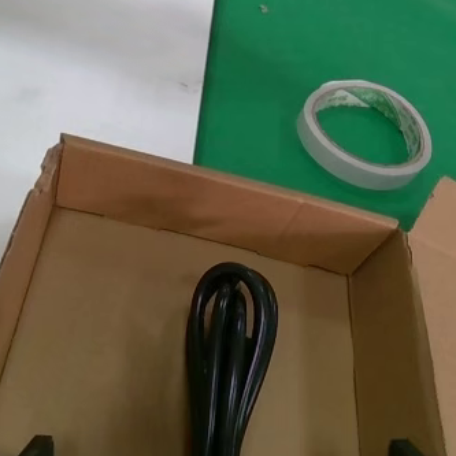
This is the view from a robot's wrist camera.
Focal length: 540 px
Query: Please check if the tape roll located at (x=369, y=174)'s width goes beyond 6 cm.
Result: Yep
